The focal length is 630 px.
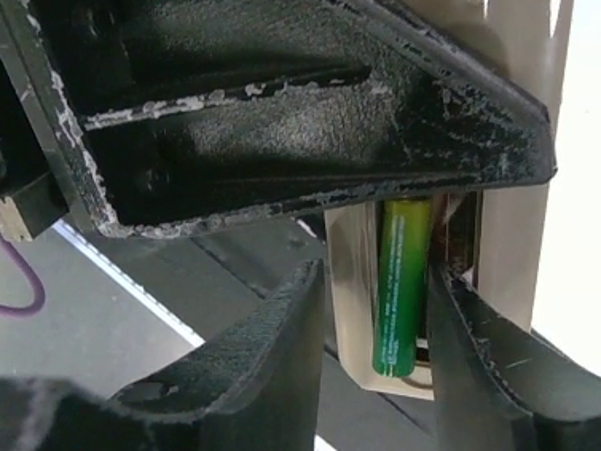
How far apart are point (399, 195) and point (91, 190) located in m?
0.054

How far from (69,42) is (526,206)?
3.50 inches

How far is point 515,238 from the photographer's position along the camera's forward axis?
0.125 m

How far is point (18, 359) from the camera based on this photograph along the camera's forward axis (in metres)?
0.523

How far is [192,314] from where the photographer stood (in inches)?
17.49

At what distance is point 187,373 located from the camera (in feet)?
0.279

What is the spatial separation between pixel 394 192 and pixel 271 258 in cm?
30.2

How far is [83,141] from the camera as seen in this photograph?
11.0 centimetres

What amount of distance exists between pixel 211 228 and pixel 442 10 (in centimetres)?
5.7

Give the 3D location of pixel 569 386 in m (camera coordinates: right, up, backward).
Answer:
(0.032, -0.019, -0.072)

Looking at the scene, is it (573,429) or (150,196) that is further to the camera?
(150,196)

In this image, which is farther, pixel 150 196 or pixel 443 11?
pixel 150 196

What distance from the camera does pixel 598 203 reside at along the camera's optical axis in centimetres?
32.5

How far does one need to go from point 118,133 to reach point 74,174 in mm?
10

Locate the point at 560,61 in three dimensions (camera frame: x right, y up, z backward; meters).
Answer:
(0.046, 0.029, -0.105)

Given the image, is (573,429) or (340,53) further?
(340,53)

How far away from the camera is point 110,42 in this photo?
0.366 ft

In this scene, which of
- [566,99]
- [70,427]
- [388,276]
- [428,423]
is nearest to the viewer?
[70,427]

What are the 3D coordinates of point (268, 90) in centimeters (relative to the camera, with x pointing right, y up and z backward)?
(-0.5, 2.3, -10.5)

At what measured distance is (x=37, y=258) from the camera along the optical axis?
481 millimetres

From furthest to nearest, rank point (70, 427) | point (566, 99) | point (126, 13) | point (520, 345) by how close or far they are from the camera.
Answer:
point (566, 99)
point (126, 13)
point (520, 345)
point (70, 427)

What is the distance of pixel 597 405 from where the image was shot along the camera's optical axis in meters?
0.065
